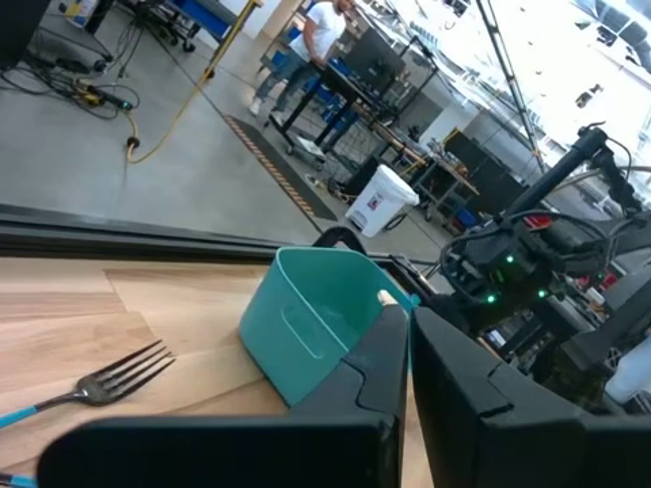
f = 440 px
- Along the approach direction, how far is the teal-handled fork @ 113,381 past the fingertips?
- About 5in along the axis.
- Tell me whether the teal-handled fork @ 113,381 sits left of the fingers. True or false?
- true
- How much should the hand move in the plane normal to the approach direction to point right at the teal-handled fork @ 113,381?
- Go 6in to the left and 4in down.
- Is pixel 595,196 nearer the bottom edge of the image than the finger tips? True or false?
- False.
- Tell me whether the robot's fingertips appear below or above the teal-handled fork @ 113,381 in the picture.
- The robot's fingertips appear above the teal-handled fork @ 113,381 in the picture.
